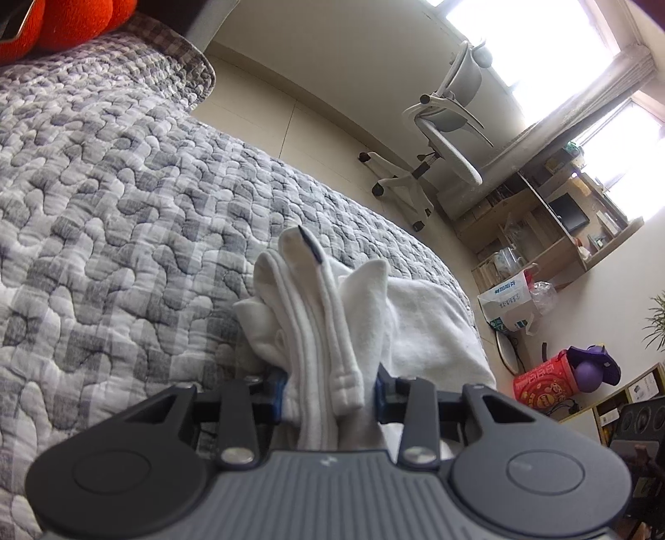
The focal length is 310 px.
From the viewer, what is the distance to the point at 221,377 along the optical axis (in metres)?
0.15

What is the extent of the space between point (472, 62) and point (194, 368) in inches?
76.42

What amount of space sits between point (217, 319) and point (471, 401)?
133mm

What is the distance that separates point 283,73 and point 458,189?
148.3 centimetres

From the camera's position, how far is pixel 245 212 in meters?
0.22

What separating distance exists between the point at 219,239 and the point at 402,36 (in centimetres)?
204.7

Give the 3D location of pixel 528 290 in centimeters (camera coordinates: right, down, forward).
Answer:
(110.5, -1.4, 145.2)

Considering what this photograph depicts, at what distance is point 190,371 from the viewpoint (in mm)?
137

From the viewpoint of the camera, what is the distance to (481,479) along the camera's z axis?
0.05 m

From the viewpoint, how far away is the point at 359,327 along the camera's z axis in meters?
0.13

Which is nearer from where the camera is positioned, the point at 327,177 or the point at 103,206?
the point at 103,206

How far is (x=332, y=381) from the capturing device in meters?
0.11

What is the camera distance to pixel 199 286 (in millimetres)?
166

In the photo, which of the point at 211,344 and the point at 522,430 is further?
the point at 211,344

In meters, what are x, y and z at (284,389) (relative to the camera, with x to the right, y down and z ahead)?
(-0.016, 0.036, 0.113)

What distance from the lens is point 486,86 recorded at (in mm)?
1565

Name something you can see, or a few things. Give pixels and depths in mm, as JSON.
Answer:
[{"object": "white garment", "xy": [424, 320], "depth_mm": 202}, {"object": "white office chair", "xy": [441, 137], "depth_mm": 1380}]

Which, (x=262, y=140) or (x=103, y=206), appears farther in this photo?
(x=262, y=140)
